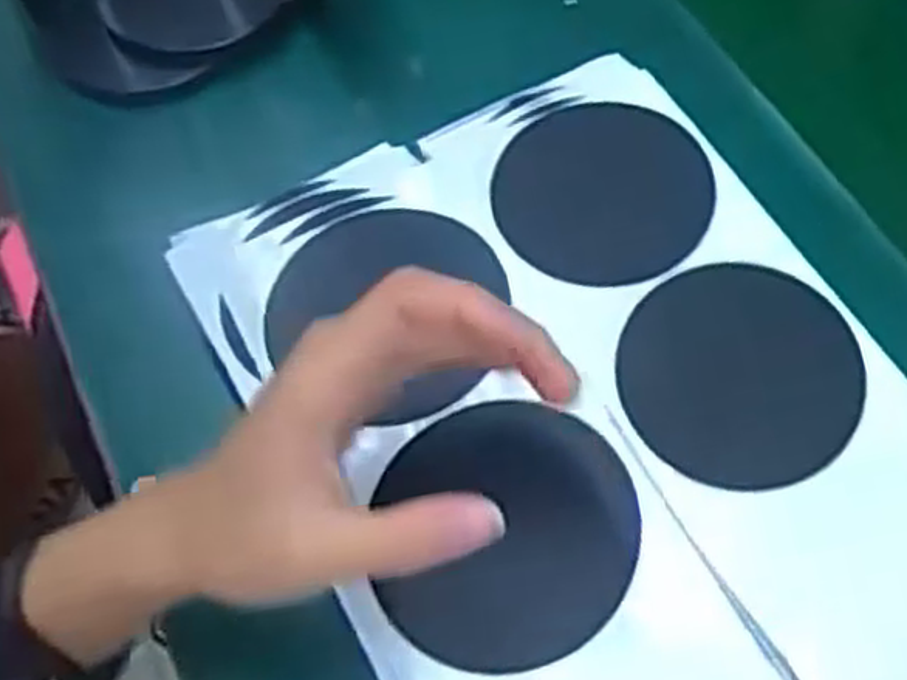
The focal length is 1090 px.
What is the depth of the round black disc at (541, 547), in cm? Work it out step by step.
Edge pixels: (507, 400), (507, 675)
True size ≈ 9.7 cm
Size in pixels = 675 − 400 = 275 px
Depth = focal length × true size ÷ size in pixels = 1090 × 9.7 ÷ 275 = 38.4 cm
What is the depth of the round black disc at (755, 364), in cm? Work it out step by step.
Edge pixels: (615, 377), (865, 377)
True size ≈ 9.6 cm
Size in pixels = 865 − 615 = 250 px
Depth = focal length × true size ÷ size in pixels = 1090 × 9.6 ÷ 250 = 41.9 cm
